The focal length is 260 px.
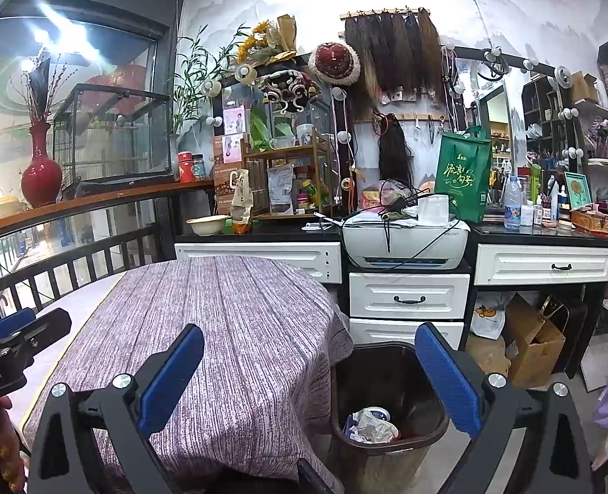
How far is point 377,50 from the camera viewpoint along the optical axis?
3.127 feet

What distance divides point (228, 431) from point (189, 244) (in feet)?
3.413

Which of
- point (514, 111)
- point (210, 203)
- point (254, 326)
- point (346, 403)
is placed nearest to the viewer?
point (254, 326)

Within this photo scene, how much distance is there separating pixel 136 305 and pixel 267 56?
1.303m

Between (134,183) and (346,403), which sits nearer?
(346,403)

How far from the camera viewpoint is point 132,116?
50.14 inches

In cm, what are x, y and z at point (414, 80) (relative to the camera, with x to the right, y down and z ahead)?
(50.1, -77.1, 96.1)

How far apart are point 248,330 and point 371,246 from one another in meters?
0.545

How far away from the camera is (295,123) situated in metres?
1.207

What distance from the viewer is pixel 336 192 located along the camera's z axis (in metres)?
1.214

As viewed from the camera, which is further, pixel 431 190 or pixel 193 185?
pixel 193 185

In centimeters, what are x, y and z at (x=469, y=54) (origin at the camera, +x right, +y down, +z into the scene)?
(78.5, -93.9, 81.4)

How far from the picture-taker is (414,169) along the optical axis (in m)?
1.120

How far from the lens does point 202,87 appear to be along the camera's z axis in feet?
4.167

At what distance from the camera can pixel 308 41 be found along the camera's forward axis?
3.554 ft

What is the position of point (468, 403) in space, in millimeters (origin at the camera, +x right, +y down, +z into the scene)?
(50, 48, 59)

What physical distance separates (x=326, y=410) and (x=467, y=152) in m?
0.900

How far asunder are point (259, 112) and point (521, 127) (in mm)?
1354

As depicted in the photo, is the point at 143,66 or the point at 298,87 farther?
the point at 143,66

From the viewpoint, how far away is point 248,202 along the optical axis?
40.86 inches

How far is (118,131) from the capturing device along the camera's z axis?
1205mm

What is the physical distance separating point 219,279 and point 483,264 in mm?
833

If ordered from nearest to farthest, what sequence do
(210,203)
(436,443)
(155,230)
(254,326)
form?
(254,326), (436,443), (210,203), (155,230)
